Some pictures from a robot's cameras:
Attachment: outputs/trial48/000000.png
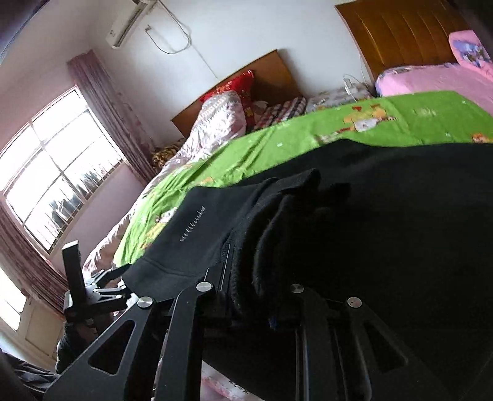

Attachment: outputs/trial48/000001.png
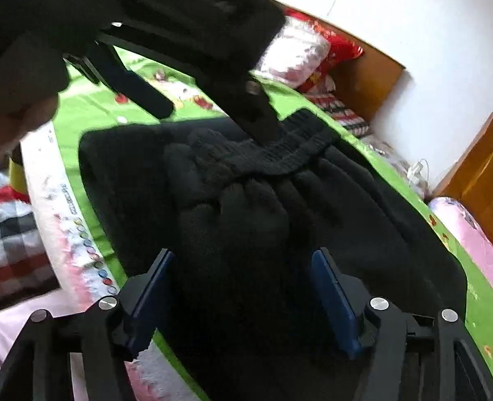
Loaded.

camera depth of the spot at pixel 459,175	108 cm
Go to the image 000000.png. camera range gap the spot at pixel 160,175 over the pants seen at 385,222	123 cm
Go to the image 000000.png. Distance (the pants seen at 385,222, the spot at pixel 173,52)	218 cm
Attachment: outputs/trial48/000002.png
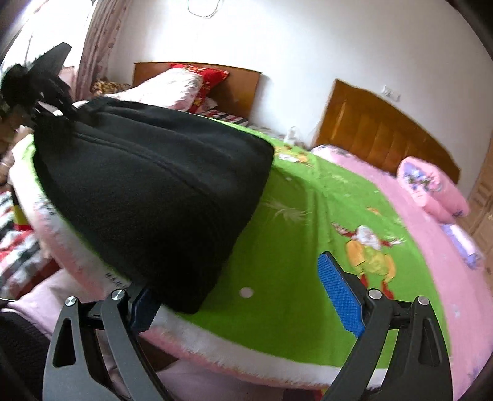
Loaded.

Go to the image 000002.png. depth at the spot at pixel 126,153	11 cm
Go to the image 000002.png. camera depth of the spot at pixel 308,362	9 cm
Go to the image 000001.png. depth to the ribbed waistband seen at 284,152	19 cm
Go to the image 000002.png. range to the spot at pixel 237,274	15 cm
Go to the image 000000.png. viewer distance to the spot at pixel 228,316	7 cm
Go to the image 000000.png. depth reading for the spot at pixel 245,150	49 cm
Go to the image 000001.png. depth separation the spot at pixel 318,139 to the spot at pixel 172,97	12 cm
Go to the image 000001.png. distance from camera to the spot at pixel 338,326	8 cm
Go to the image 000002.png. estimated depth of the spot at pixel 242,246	17 cm
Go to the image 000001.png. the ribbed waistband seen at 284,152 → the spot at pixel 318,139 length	4 cm
